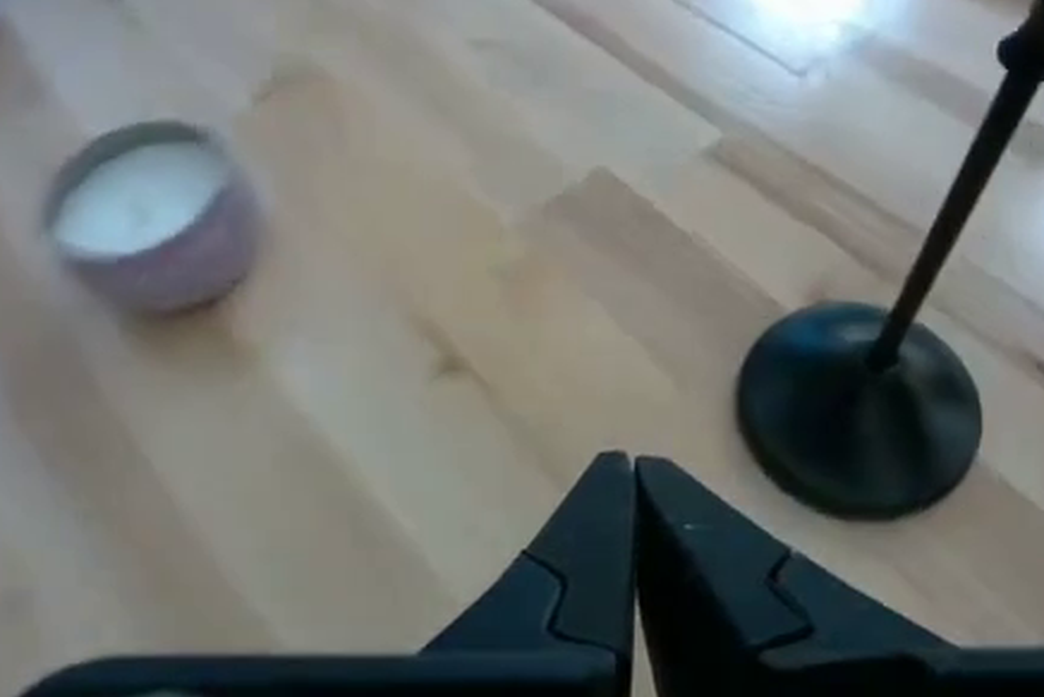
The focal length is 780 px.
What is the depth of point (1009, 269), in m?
0.254
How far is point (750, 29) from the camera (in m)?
0.322
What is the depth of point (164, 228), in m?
0.241
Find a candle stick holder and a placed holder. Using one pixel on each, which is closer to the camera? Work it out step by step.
Candle stick holder: at (856, 389), depth ≈ 21.9 cm
Placed holder: at (154, 202), depth ≈ 24.8 cm
Comparison: 21.9 < 24.8
Closer to the camera: candle stick holder
